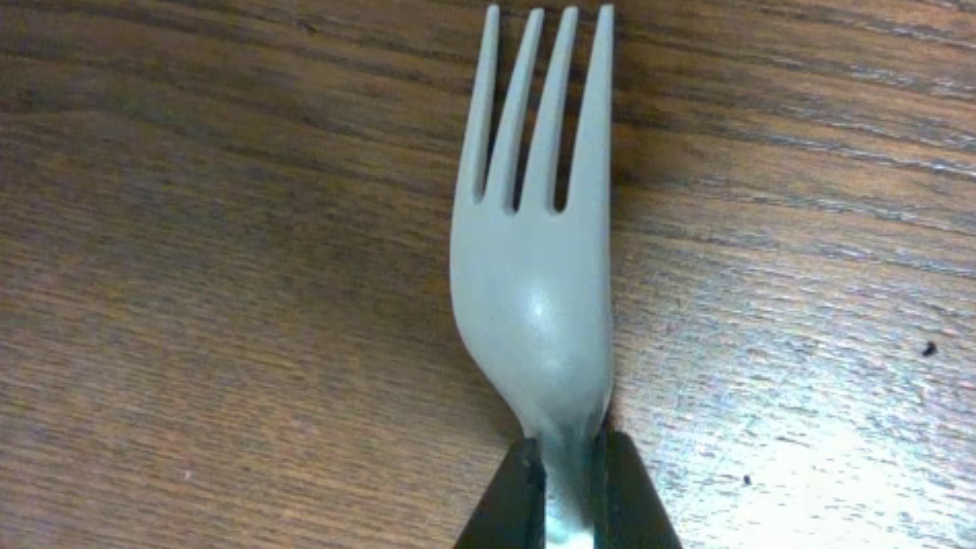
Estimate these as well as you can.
The fingertips would draw level with the fork seen at 531,264 after a forward move of 0.8cm.
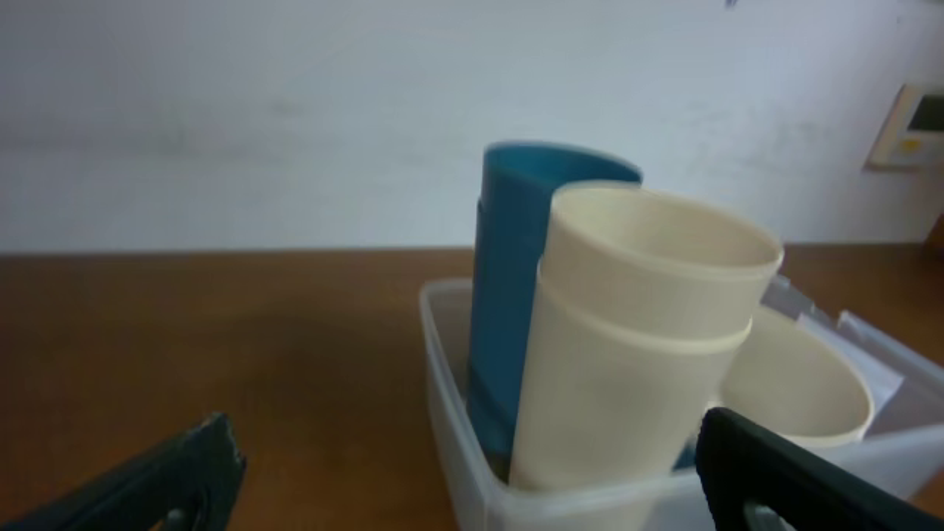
The fingertips would draw level with the blue cup seen at 525,182 after a forward move of 16.6cm.
